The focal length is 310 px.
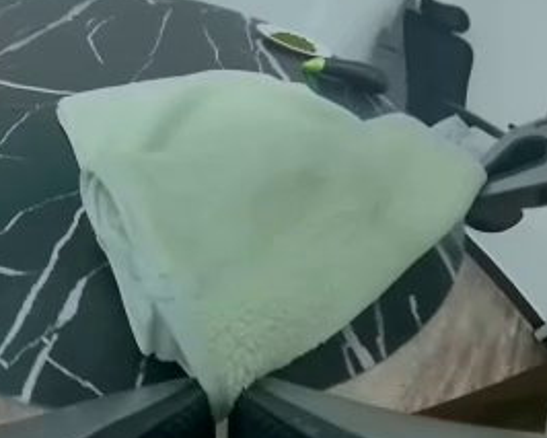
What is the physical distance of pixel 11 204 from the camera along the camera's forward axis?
141 millimetres

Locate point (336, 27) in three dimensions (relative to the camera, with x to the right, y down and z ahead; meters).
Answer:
(0.296, -0.833, 1.258)

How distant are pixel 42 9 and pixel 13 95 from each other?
32.0cm

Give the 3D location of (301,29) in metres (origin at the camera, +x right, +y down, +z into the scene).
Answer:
(0.132, -0.761, 1.161)

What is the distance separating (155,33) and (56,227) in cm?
37.9

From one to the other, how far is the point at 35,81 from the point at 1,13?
29.0 centimetres

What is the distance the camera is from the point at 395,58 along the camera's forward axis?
150.7cm

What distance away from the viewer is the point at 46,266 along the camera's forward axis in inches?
5.05

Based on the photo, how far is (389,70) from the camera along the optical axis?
1.507m

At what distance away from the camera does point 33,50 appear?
264mm

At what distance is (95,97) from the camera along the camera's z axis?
202 millimetres

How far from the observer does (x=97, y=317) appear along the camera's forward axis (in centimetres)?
12.5

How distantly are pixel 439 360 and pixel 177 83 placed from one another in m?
1.399

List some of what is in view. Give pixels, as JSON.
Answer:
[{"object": "towel", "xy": [260, 202]}]

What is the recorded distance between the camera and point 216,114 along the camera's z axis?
0.234 m

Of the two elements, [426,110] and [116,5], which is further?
[426,110]

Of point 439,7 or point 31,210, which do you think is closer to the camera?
point 31,210

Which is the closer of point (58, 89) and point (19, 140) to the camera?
point (19, 140)
